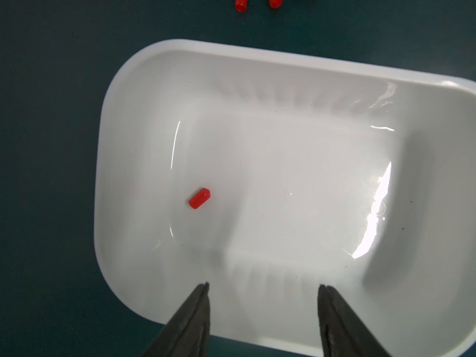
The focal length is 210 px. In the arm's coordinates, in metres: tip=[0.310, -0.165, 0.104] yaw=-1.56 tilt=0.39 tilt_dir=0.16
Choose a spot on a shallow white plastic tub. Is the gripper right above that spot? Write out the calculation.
Shallow white plastic tub: pixel (363, 168)
Where the gripper would land: (273, 233)
Error right in the picture ≈ 0.076 m
Error up in the picture ≈ 0.054 m
Picture right, in the arm's axes = (cos(yaw), sin(yaw)) = (cos(-1.56), sin(-1.56)) = (0.011, -1.000)
Picture up, in the arm's axes = (-sin(yaw), cos(yaw)) = (1.000, 0.011)
Move = error right × picture right + error up × picture up = 0.076 × (0.011, -1.000) + 0.054 × (1.000, 0.011) = (0.055, -0.075) m
New position = tip + move = (0.310, -0.165) + (0.055, -0.075) = (0.365, -0.240) m
Length of the move = √(0.055² + (-0.075)²) = 0.093 m
Lined up (within 0.02 m)? 0.093 ≥ 0.02, so no
